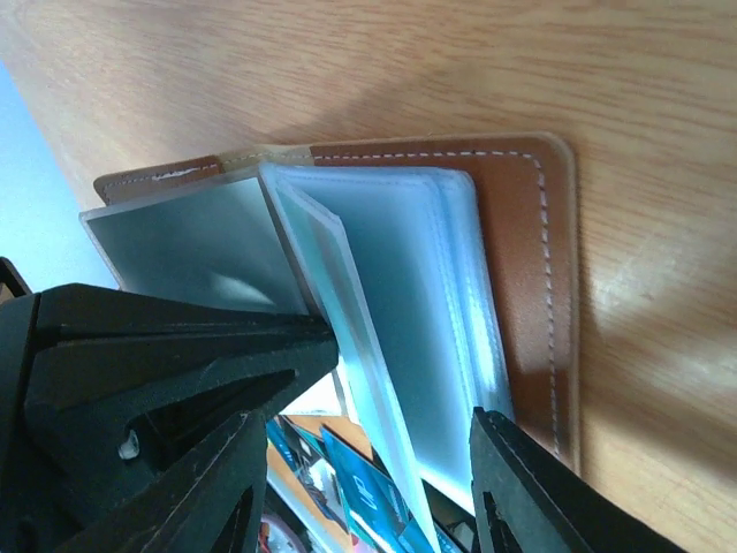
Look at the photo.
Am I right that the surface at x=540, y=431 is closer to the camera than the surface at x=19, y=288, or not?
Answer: yes
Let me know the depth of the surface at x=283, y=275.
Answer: Its depth is about 14.5 cm.
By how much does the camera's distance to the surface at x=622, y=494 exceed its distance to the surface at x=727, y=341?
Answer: Approximately 3.0 cm.
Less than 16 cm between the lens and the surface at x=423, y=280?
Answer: yes
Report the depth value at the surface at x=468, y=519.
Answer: Roughly 14.9 cm from the viewpoint.
